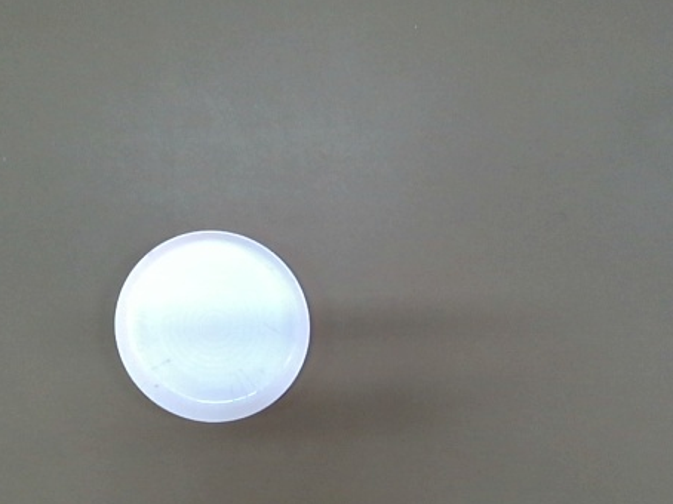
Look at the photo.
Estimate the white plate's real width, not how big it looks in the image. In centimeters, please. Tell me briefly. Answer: That'd be about 18.7cm.
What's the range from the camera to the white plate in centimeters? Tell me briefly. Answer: Close to 56.0cm.
